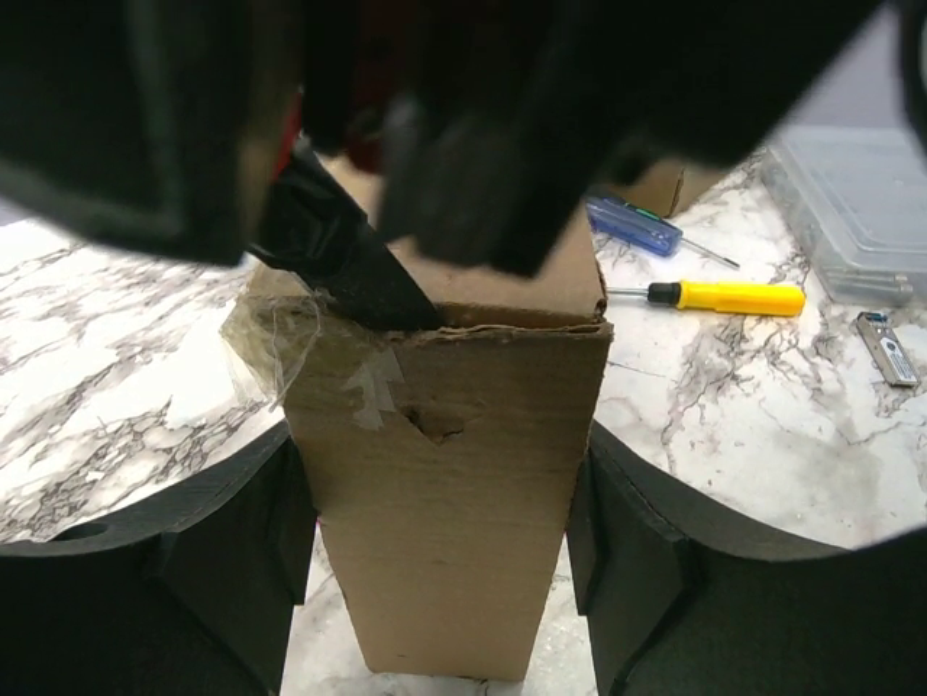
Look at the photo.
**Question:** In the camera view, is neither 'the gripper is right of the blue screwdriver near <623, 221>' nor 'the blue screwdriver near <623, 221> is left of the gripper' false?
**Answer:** no

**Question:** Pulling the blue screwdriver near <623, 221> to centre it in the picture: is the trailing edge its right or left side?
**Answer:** right

